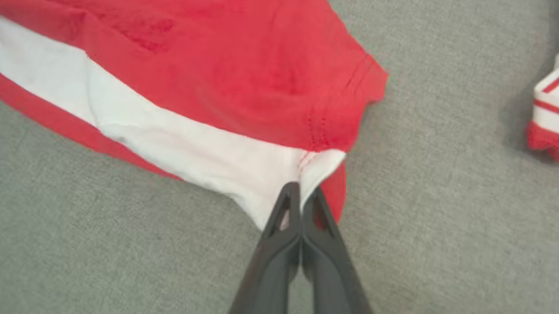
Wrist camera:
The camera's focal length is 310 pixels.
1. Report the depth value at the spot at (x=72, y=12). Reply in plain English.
I'd say 8.5 inches.
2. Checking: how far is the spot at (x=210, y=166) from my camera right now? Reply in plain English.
The camera is 6.7 inches from the spot at (x=210, y=166).
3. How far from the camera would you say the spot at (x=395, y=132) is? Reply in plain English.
About 7.3 inches.
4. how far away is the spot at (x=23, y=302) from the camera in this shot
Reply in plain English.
Close to 7.4 inches.
